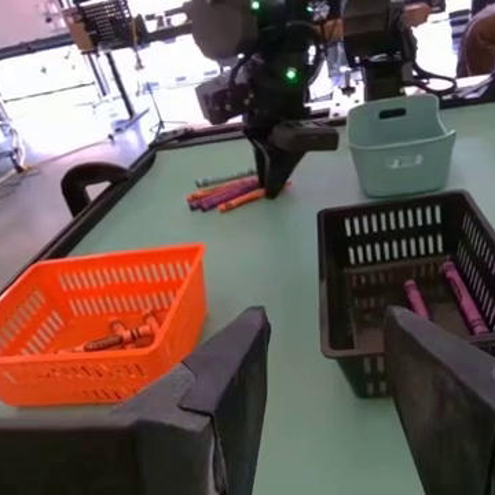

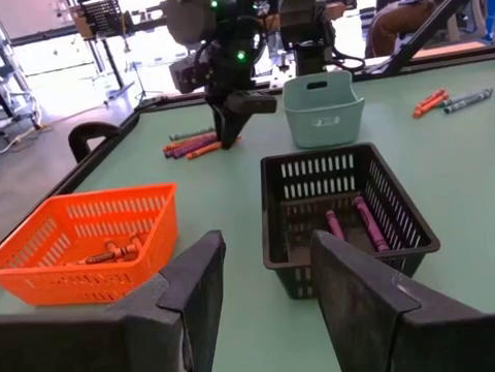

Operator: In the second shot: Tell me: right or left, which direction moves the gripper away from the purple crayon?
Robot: left
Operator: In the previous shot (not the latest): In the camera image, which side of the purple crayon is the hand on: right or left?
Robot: left
